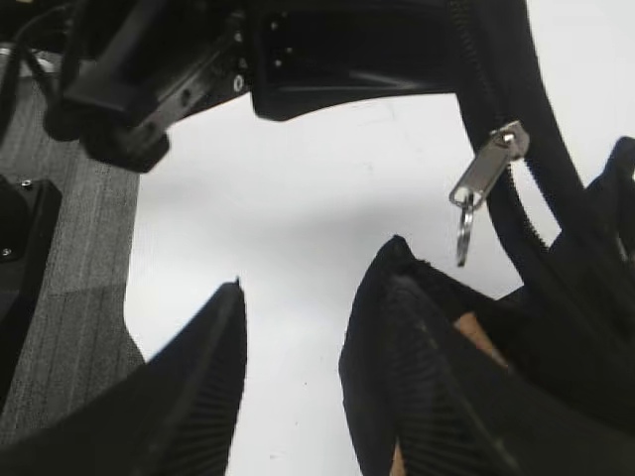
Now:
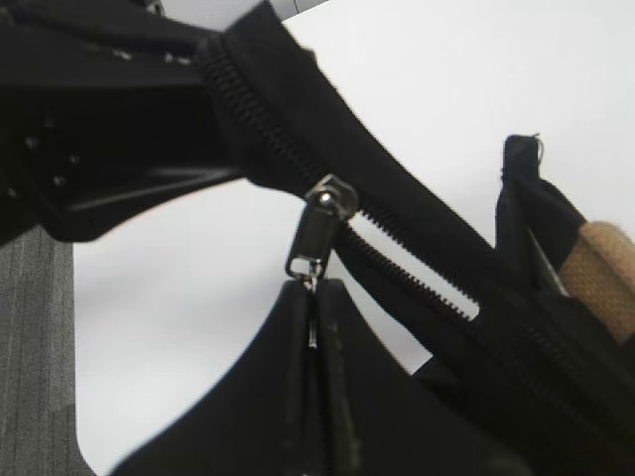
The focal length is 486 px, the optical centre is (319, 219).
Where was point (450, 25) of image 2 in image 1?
[542, 31]
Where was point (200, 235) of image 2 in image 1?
[265, 166]
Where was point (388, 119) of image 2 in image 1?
hidden
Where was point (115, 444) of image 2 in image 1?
[159, 324]
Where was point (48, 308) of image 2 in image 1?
[65, 201]
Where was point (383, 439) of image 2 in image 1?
on the gripper
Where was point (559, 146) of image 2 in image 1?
hidden
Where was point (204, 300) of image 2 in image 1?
[259, 224]
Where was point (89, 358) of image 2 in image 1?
[145, 247]
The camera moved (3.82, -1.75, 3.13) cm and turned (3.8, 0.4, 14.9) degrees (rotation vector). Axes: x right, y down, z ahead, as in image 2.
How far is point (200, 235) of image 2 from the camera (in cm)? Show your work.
Match in image 1: (265, 166)
Lens distortion: small
Without the rotation = (265, 166) rotated by (-3.8, -0.4, -14.9) degrees = (254, 214)
Disparity in x = 254 - 200 = 54 px
Pixels from centre = 254 - 319 = -65 px
Depth = (focal length * move right - pixels from centre * move ahead) / disparity = (486 * 3.82 - (-65) * 3.13) / 54 = (1856.52 - (-203.45)) / 54 = 2059.97 / 54 = 38.1 cm
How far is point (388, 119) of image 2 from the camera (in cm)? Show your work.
Match in image 1: hidden, so can't triangulate
Depth ≈ 39.9 cm
